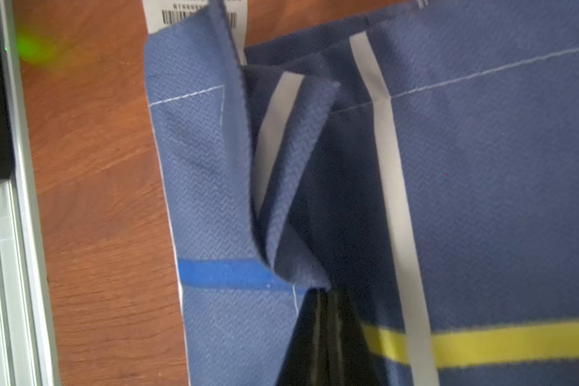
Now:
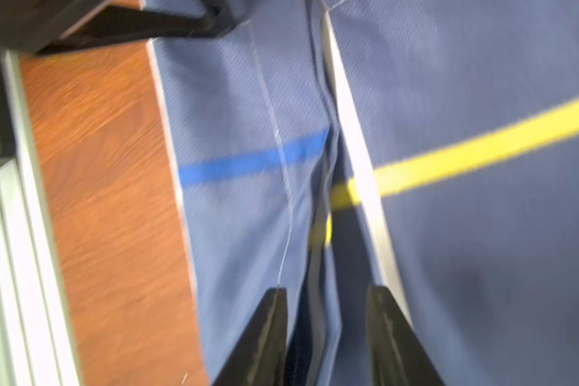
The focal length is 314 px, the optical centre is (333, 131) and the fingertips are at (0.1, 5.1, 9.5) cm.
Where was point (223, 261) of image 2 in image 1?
out of view
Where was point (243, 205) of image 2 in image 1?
[246, 324]
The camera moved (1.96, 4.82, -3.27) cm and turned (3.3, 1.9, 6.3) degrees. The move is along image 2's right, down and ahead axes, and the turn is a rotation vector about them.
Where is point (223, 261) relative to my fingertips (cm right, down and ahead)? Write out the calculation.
In image 1: out of view, so can't triangulate
Depth ≈ 16.1 cm
Right of the camera ≈ -5.6 cm
Down from the camera ≈ 6.2 cm
Offset = (right, down, depth) − fingertips = (-5.6, 6.2, 16.1) − (0.1, 5.1, 9.5) = (-5.7, 1.1, 6.6) cm
Between the fingers? no
